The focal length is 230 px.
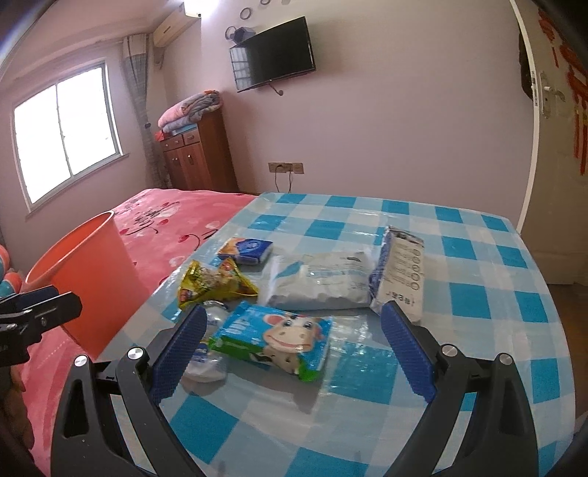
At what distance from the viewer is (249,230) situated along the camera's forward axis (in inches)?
15.84

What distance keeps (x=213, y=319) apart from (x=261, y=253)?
4.80 inches

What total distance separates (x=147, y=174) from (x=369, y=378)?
3.004m

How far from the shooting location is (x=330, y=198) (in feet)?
1.560

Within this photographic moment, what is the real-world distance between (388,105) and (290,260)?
1276 mm

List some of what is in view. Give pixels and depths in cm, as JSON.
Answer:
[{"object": "cow wrapper", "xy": [274, 339], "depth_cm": 17.8}]

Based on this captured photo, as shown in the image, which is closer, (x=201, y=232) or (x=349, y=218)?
(x=349, y=218)

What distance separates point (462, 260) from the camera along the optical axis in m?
0.264

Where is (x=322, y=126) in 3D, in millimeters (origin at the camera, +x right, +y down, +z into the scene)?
(179, -800, 1390)

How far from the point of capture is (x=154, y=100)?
1.987m

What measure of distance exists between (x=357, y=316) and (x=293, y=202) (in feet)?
1.019

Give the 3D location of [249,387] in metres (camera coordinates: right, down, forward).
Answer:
(-0.042, 0.130, 0.171)

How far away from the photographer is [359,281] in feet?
0.794

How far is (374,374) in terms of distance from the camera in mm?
167

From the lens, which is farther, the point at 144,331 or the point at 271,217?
the point at 271,217

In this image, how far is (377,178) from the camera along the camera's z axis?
1.388m

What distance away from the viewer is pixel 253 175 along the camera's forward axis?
6.603 ft
